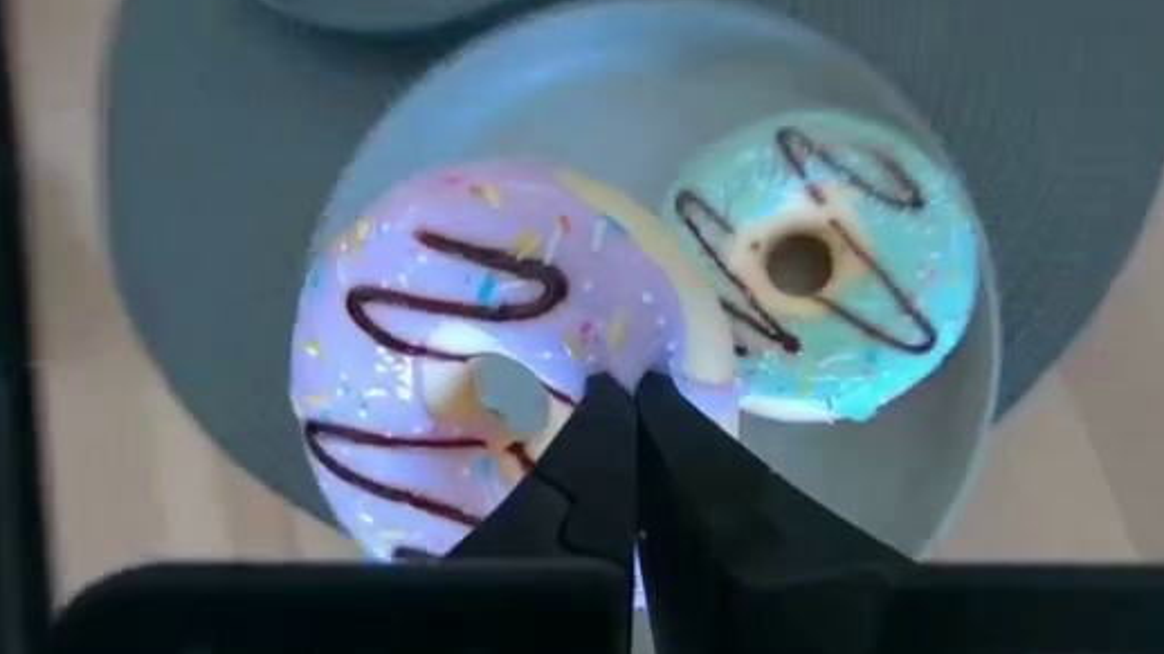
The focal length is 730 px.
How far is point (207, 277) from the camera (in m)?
0.256
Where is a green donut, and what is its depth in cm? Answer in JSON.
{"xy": [821, 261], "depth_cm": 19.5}
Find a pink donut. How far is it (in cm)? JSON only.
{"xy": [450, 362], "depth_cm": 12.5}
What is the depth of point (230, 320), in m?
0.251
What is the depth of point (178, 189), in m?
0.267
